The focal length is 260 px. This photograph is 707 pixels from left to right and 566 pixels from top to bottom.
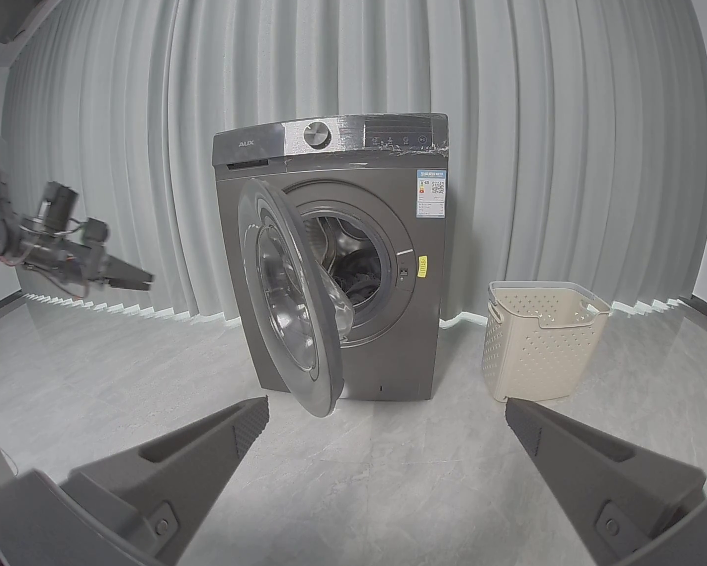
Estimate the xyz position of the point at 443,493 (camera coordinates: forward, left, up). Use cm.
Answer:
(50.4, -20.7, -52.6)

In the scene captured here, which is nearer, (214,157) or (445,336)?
(214,157)

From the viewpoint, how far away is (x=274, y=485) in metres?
0.560

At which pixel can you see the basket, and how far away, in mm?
(545, 338), 614 mm

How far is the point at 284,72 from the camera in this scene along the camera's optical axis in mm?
911

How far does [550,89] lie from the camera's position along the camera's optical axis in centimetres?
75.2

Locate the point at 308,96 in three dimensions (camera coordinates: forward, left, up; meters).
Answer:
(0.934, 0.211, 0.790)

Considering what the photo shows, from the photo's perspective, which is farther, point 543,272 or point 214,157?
point 543,272

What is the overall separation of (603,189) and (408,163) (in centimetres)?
119.1

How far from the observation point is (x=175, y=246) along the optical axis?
1226mm

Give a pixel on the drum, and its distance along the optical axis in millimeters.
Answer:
[357, 271], 959 millimeters

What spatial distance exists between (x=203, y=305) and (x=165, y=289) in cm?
31.8

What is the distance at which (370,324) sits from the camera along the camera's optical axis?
70.6cm

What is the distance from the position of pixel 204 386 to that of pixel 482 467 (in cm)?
99.6

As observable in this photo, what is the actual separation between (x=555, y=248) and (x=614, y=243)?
41.1 cm

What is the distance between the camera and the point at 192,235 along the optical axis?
1244 mm

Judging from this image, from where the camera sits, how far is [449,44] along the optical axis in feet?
2.519

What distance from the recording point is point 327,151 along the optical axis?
536mm

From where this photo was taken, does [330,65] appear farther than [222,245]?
No
